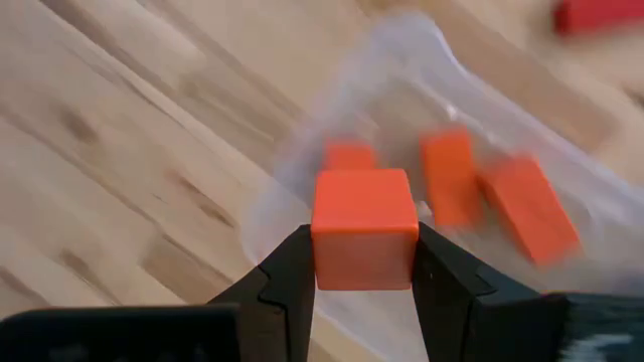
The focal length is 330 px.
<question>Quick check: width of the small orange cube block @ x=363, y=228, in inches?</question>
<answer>1.2</answer>
